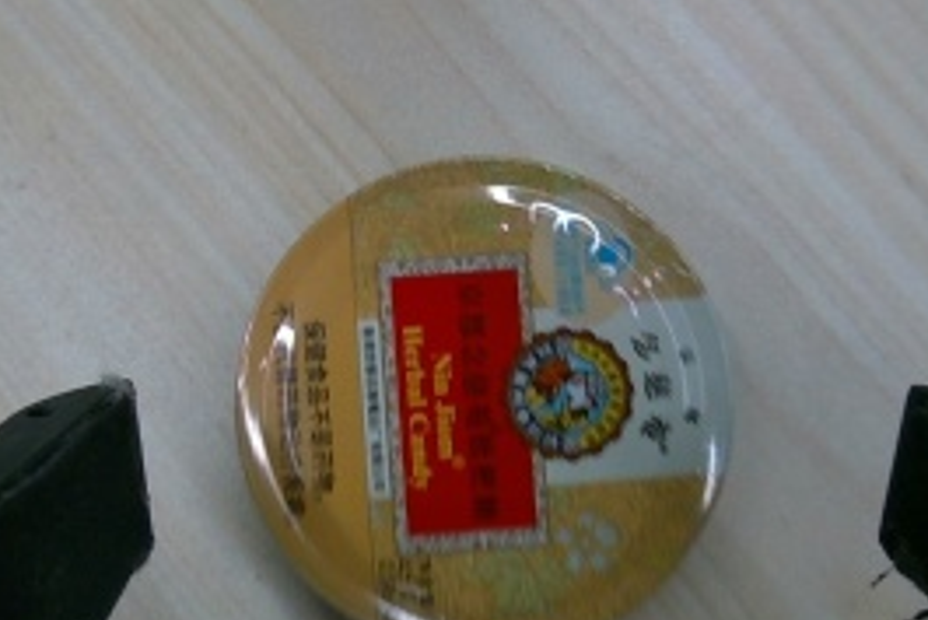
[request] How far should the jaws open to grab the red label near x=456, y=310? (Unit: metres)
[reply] 0.015 m
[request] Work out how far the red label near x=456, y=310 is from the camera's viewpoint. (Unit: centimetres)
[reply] 10.6 cm
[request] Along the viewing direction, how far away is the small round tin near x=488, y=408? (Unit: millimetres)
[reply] 105 mm
